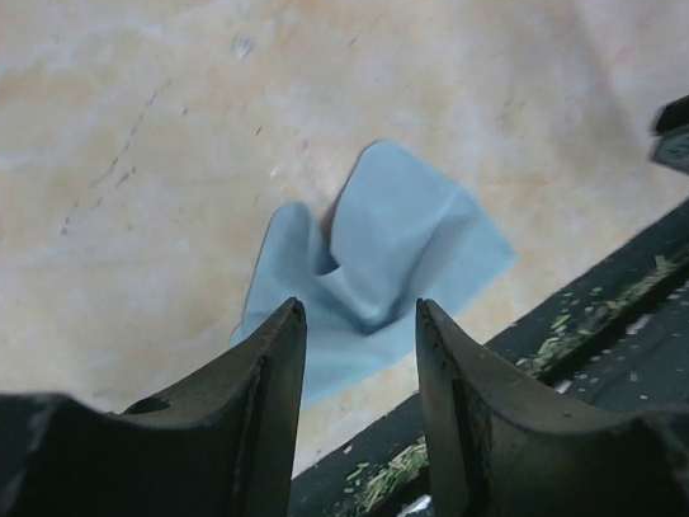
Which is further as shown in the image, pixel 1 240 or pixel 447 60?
pixel 447 60

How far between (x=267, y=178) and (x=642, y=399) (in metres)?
0.233

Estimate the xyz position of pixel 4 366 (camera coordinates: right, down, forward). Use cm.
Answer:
(-11.5, 3.7, 17.0)

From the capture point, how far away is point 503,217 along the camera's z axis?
9.46 inches

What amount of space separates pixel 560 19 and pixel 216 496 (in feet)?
0.919

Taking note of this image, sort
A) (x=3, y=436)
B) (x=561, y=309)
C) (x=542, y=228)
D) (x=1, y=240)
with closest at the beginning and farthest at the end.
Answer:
(x=3, y=436)
(x=1, y=240)
(x=542, y=228)
(x=561, y=309)

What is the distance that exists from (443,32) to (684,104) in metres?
0.109

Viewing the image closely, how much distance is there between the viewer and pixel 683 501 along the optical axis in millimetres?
30

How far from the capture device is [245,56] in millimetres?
199

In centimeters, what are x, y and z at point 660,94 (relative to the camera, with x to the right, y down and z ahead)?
(18.4, -9.5, 27.9)

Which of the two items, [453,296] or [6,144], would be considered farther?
[453,296]

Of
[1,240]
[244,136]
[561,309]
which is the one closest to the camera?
[1,240]

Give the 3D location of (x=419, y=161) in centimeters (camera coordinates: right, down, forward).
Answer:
(3.4, -4.4, 22.5)

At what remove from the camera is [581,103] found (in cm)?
25.9

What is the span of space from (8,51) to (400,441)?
22.4 cm

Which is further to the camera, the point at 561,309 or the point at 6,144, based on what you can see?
the point at 561,309

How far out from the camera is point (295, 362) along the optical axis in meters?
0.123

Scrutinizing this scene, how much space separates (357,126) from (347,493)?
165 millimetres

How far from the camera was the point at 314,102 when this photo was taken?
209 millimetres

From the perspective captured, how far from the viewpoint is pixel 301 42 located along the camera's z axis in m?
0.207

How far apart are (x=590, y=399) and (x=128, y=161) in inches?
9.66

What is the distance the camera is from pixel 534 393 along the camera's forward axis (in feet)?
0.261

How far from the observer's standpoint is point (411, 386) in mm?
222
